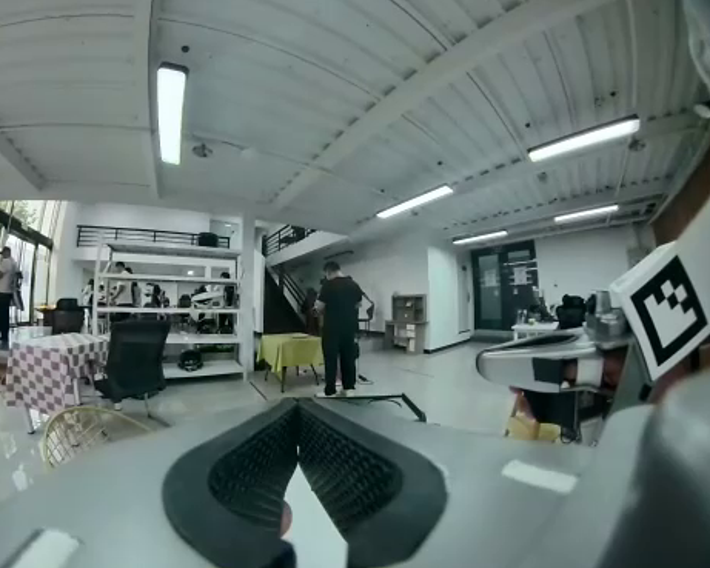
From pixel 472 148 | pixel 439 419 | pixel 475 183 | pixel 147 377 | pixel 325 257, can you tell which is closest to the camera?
pixel 147 377

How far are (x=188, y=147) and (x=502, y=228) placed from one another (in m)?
6.093

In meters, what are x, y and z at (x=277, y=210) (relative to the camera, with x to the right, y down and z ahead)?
(-1.303, -1.311, 3.785)

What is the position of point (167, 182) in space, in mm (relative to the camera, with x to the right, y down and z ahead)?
(-2672, -1555, 2529)

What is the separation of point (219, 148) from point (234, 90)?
0.912m

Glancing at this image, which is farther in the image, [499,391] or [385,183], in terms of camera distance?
[385,183]

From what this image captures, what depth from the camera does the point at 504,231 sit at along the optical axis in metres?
4.633

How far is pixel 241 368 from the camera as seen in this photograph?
2.964 m

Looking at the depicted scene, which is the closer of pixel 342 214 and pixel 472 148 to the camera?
pixel 472 148

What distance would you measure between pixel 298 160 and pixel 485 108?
2203mm

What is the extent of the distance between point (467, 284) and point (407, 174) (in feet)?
14.596

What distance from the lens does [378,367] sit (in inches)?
162.78

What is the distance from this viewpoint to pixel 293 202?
388.4 centimetres

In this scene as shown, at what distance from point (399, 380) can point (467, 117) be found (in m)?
3.447

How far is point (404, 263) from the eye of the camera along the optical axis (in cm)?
578.0

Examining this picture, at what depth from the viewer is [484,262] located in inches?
261.64

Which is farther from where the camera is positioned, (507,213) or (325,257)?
(325,257)

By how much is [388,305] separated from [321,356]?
10.741ft

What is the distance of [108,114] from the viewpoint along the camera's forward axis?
109.3cm

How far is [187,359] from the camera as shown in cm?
250.6

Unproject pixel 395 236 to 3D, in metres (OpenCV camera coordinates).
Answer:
(1.030, -1.201, 5.936)

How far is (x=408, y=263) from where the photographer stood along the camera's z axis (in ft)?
18.668

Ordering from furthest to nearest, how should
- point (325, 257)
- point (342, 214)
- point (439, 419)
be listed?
point (325, 257)
point (342, 214)
point (439, 419)
